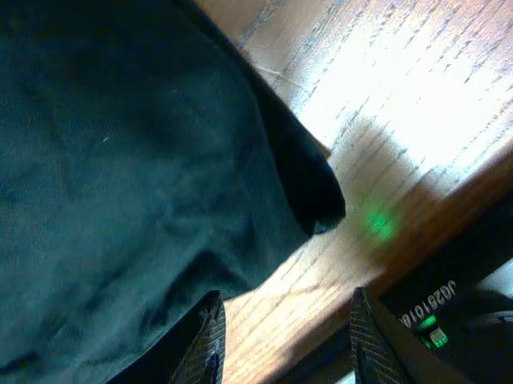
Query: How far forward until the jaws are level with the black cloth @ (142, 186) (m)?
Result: About 0.046m along the axis.
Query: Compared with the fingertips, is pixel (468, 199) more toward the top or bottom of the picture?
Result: Pixel (468, 199) is closer to the top edge than the fingertips.
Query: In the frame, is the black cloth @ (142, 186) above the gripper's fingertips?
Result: Yes.
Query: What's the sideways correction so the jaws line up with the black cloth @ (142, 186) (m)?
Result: That's 0.053m to the left.
